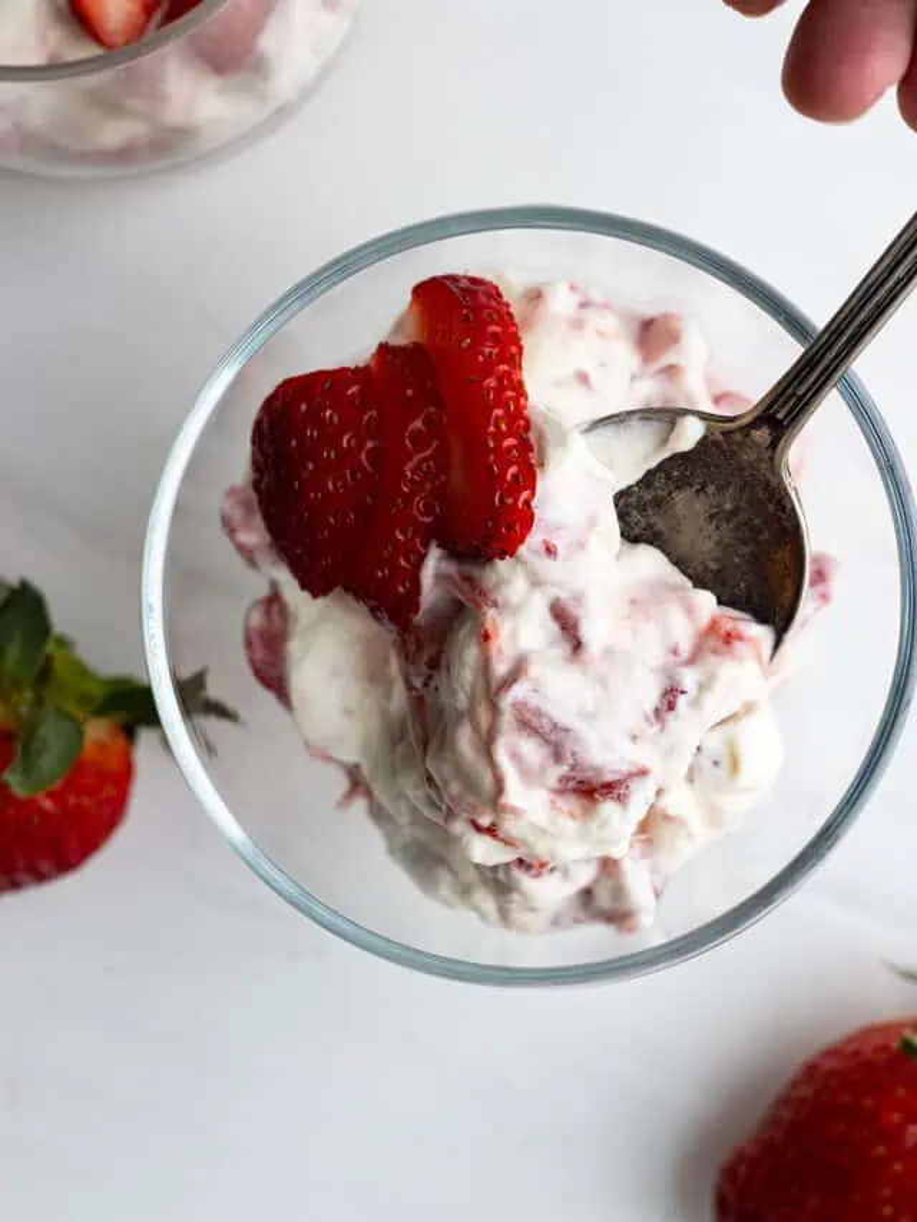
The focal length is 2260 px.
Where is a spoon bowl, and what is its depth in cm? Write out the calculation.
Location: (721, 512)
Opposite edges: (635, 414), (798, 606)
Size in pixels = √((798 - 635)² + (606 - 414)²) = 252 px
Actual size ≈ 3.2 cm
Depth = focal length · actual size / size in pixels = 2260 · 3.2 / 252 = 28.7 cm
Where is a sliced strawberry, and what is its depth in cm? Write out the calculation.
Location: (480, 416)
Opposite edges: (460, 275), (497, 559)
Size in pixels = √((497 - 460)² + (559 - 275)²) = 286 px
Actual size ≈ 3.4 cm
Depth = focal length · actual size / size in pixels = 2260 · 3.4 / 286 = 26.9 cm
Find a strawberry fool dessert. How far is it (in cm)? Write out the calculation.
Location: (503, 602)
Opposite edges: (411, 298), (623, 929)
Size in pixels = √((623 - 411)² + (929 - 298)²) = 666 px
Actual size ≈ 8.1 cm
Depth = focal length · actual size / size in pixels = 2260 · 8.1 / 666 = 27.5 cm
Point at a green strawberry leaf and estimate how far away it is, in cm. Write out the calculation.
Location: (72, 681)
Opposite edges: (52, 639), (88, 715)
Size in pixels = √((88 - 52)² + (715 - 639)²) = 84 px
Actual size ≈ 1.2 cm
Depth = focal length · actual size / size in pixels = 2260 · 1.2 / 84 = 32.3 cm
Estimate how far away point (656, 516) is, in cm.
28.5
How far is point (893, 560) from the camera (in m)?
0.299
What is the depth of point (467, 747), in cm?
27.0
